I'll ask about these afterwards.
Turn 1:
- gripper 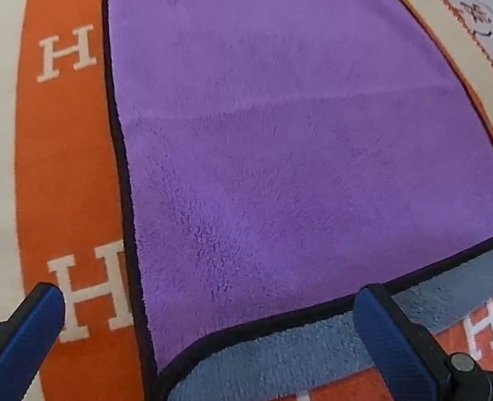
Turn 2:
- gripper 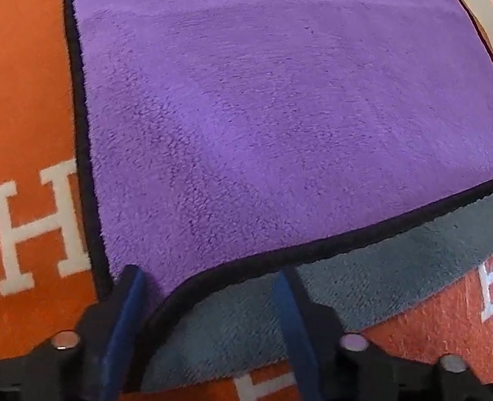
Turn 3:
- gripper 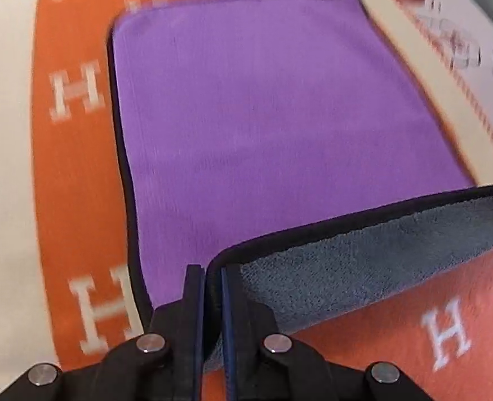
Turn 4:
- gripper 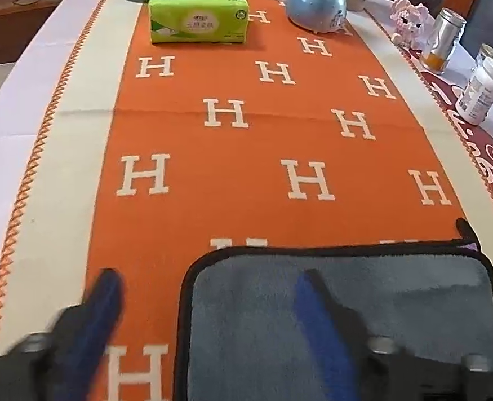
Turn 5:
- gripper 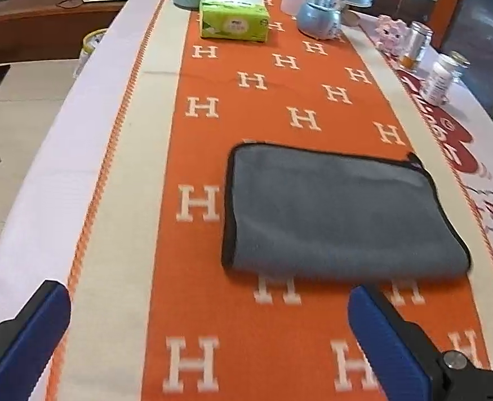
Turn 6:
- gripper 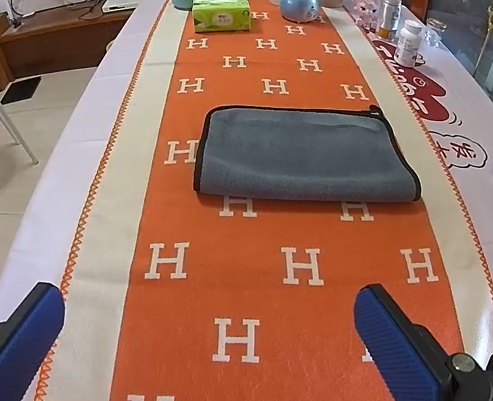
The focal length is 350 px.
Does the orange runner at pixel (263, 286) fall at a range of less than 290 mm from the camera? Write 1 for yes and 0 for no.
0

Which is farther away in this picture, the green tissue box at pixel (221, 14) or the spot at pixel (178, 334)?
the green tissue box at pixel (221, 14)

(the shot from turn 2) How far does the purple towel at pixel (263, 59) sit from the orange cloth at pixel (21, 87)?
116 mm

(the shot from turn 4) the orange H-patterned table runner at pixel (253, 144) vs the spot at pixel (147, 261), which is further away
the orange H-patterned table runner at pixel (253, 144)

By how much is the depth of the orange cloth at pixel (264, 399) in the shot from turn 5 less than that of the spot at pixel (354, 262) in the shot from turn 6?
126 mm

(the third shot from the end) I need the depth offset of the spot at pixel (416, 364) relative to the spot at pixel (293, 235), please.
-219 mm

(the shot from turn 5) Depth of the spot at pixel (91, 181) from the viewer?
373 mm

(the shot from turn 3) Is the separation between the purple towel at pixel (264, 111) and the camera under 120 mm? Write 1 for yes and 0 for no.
0

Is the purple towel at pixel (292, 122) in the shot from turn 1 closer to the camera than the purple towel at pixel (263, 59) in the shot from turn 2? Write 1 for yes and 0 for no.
0

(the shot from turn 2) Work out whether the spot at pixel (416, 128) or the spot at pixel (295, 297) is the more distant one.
the spot at pixel (416, 128)

